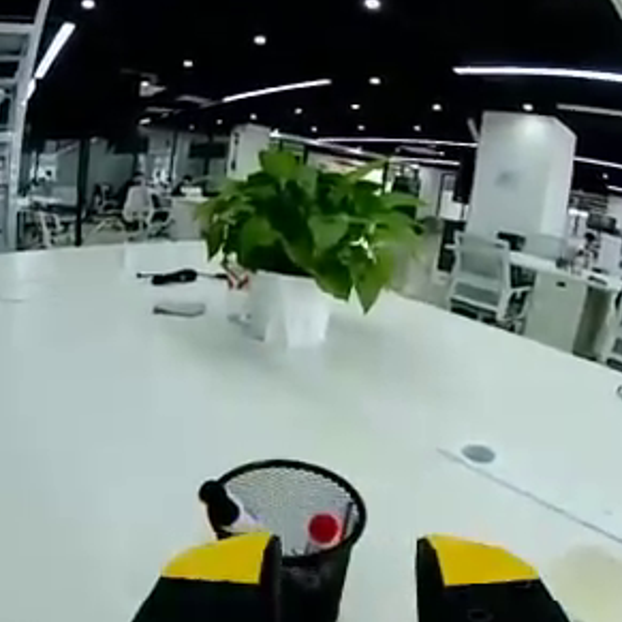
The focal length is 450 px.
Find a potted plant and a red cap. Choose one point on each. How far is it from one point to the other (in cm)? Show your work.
Potted plant: at (315, 231), depth ≈ 60.7 cm
Red cap: at (325, 529), depth ≈ 19.7 cm
Difference in the image plane ≈ 23.5 cm
Depth difference = 60.7 - 19.7 = 41.0 cm
Distance = √(difference in the image plane² + depth difference²) = √(23.5² + 41.0²) = 47.3 cm
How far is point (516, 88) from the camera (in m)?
4.36
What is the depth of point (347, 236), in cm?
67.0
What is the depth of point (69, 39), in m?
3.44
